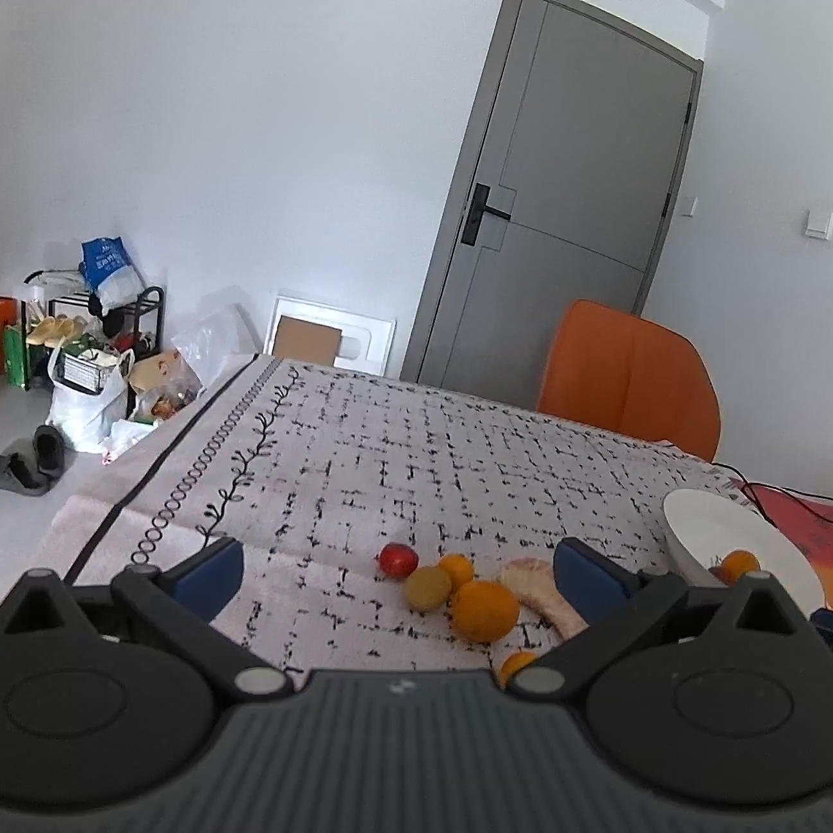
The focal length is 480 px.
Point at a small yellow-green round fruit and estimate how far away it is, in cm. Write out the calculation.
Pixel: (428, 585)
Edges: (406, 598), (449, 577)
Size in the image = √((449 - 406)² + (598 - 577)²) = 48 px
True size ≈ 2.8 cm
Distance = focal length · true size / size in the image = 480 · 2.8 / 48 = 28.0 cm
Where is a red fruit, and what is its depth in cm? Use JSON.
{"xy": [396, 559], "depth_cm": 28.1}
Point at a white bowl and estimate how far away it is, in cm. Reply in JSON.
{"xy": [706, 525], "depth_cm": 41.6}
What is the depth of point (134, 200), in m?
1.533
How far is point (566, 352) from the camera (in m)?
0.806
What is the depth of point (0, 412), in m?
1.424
